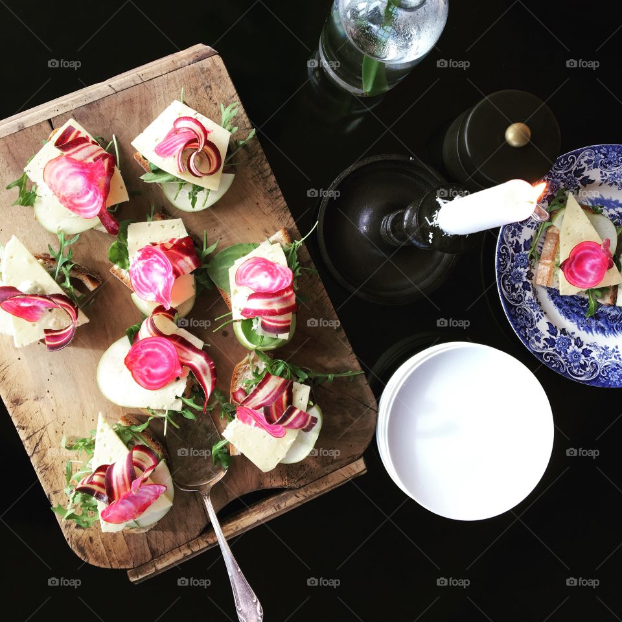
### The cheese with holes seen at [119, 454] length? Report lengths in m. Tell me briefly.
Around 0.096 metres, longest side.

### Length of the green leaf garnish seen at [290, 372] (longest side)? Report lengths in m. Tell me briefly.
Maybe 0.091 metres.

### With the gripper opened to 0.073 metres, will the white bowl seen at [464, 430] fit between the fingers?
No

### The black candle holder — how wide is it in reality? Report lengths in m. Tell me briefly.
The black candle holder: about 0.133 metres.

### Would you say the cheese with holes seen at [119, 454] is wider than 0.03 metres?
Yes

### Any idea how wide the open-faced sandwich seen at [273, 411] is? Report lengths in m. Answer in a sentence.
I'd say 0.079 metres.

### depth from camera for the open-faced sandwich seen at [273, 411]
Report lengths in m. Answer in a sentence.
The camera is 0.634 metres from the open-faced sandwich seen at [273, 411].

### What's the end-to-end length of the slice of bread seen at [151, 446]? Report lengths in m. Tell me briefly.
0.094 metres or so.

